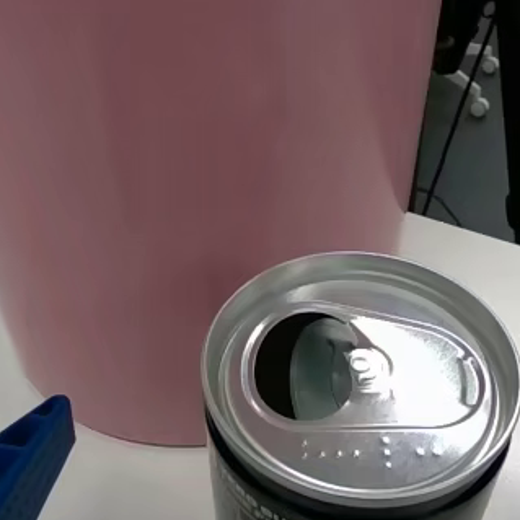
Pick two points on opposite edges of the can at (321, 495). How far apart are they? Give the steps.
Physical size ≈ 4.7 cm
Edges: (215, 505), (495, 480)
Size in the image = √((495 - 215)² + (505 - 480)²) = 281 px
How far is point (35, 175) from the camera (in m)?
0.143
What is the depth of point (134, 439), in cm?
20.5
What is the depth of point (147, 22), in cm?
11.9
